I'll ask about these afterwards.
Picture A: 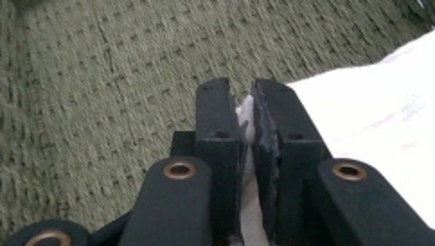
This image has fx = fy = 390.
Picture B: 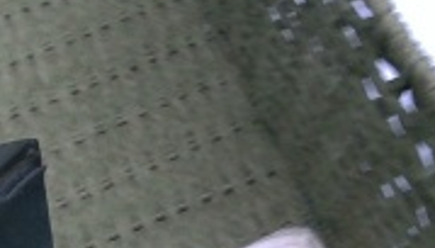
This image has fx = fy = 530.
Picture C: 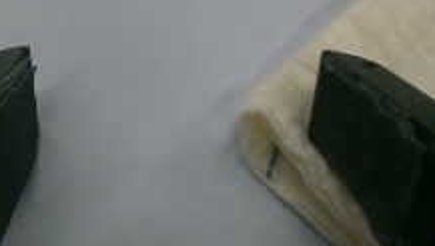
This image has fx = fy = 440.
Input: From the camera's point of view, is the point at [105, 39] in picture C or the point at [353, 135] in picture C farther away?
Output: point at [105, 39] in picture C
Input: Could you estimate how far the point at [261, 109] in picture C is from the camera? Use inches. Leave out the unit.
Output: 3.9
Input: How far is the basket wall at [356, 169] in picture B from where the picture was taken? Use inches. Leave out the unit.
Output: 6.7
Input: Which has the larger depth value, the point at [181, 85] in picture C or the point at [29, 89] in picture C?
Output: point at [181, 85] in picture C
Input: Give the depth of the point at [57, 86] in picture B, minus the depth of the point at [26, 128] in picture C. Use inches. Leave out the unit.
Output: 6.9
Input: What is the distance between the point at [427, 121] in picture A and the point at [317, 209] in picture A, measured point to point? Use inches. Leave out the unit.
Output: 2.4
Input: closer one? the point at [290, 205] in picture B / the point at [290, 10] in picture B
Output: point at [290, 10] in picture B
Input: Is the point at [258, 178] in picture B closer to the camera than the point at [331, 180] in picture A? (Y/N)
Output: N
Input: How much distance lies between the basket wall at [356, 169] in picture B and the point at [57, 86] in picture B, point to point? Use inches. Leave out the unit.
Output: 6.0
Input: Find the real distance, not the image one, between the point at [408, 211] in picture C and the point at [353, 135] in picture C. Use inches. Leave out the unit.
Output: 0.6
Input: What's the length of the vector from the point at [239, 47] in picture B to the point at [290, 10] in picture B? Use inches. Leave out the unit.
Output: 2.5
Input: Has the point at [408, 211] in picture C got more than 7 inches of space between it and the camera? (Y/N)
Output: N
